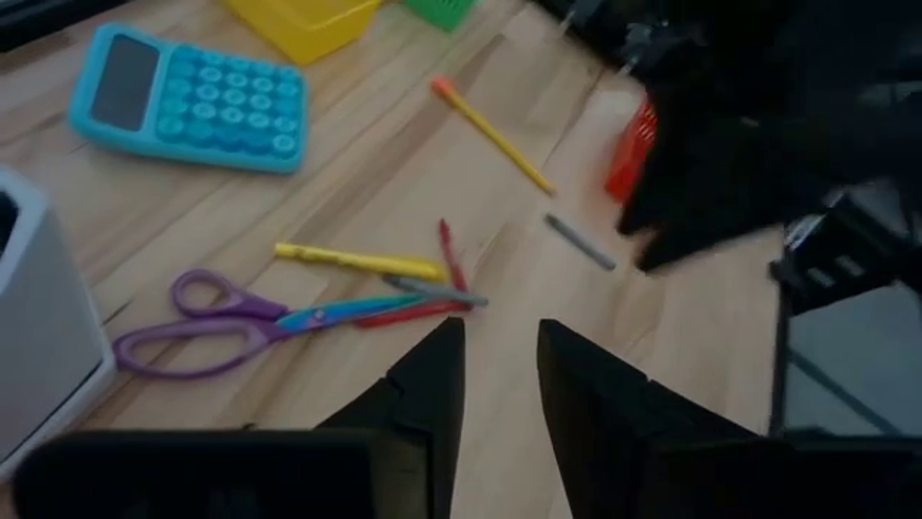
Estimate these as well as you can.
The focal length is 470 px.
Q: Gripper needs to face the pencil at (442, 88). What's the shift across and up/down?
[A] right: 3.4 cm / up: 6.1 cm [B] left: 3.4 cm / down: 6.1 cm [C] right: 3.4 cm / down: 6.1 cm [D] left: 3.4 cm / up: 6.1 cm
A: [D]
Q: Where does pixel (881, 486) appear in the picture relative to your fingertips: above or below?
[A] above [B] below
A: [B]
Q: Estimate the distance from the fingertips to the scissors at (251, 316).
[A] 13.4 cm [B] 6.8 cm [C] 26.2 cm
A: [C]
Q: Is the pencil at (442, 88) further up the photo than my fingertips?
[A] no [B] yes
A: [B]
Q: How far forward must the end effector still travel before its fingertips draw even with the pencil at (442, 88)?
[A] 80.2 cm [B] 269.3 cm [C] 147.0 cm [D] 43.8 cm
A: [D]
